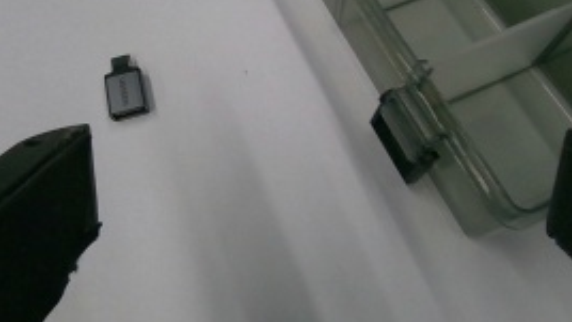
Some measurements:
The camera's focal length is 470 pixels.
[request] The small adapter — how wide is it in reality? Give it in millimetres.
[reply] 14mm
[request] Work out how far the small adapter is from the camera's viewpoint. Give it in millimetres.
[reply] 177mm
